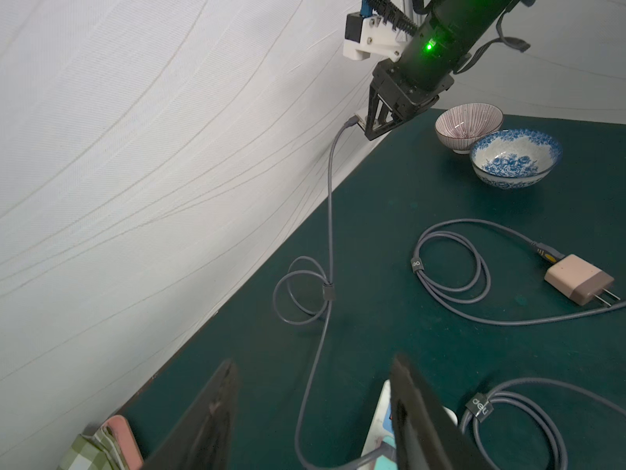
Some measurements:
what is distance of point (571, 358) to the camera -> About 31 cm.
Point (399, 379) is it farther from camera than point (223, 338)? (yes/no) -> No.
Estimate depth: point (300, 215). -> About 61 cm.
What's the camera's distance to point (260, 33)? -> About 40 cm.
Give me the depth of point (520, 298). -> About 36 cm.
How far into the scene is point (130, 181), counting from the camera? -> About 36 cm.
